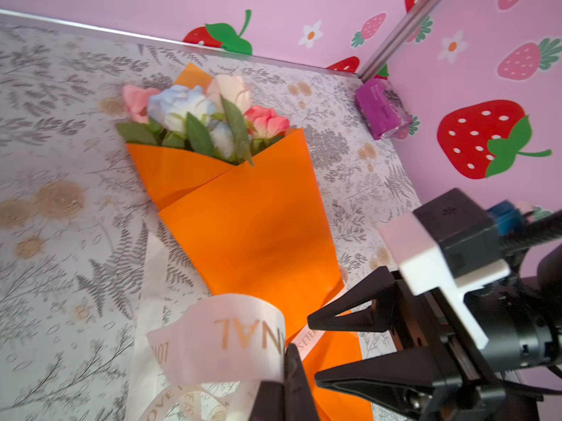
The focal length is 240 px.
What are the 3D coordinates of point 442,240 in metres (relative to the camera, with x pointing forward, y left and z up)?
(0.107, -0.075, -0.013)

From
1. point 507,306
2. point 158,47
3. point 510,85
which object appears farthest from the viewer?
point 510,85

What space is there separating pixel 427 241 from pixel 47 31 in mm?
509

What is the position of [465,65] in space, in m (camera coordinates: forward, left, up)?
(0.572, -0.445, 0.325)

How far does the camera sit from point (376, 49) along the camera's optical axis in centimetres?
69.9

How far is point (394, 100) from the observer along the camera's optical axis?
63.9cm

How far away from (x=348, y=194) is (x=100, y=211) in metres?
0.432

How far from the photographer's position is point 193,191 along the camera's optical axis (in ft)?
1.003

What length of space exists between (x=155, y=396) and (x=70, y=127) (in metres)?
0.319

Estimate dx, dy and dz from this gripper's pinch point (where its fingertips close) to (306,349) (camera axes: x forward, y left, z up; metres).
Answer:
(0.220, -0.033, -0.123)

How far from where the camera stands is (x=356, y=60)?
0.708 metres

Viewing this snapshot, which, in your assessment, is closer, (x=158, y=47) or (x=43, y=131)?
(x=43, y=131)

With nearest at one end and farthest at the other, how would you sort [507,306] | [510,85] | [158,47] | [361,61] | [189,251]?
1. [507,306]
2. [189,251]
3. [158,47]
4. [510,85]
5. [361,61]

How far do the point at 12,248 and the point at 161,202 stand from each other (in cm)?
14.1

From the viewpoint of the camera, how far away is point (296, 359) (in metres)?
0.080

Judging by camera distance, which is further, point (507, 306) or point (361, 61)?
point (361, 61)

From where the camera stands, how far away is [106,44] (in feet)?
1.213

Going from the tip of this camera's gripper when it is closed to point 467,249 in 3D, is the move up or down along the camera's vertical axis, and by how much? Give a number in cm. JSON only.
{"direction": "up", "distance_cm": 3.8}

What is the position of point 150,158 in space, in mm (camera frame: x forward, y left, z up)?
(297, 161, 60)

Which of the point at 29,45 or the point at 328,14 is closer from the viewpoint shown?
the point at 29,45

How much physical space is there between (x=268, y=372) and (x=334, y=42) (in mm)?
722

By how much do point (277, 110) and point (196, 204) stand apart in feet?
0.970

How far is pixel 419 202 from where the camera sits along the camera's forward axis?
648mm

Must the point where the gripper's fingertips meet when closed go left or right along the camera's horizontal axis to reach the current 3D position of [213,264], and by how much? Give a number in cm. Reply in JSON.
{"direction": "left", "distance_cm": 8.4}

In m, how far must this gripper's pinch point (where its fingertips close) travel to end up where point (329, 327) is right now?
0.129

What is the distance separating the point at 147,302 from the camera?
27.6 centimetres

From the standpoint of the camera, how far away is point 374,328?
210mm
